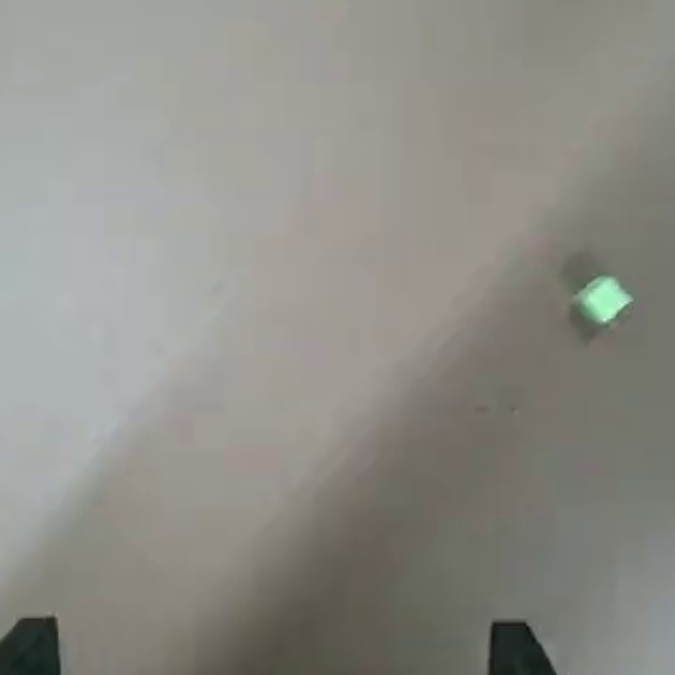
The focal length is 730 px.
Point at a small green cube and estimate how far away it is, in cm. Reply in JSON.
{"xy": [602, 300], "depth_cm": 45.6}
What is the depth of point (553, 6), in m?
0.44
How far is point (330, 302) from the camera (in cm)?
47.1
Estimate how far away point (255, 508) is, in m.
0.50
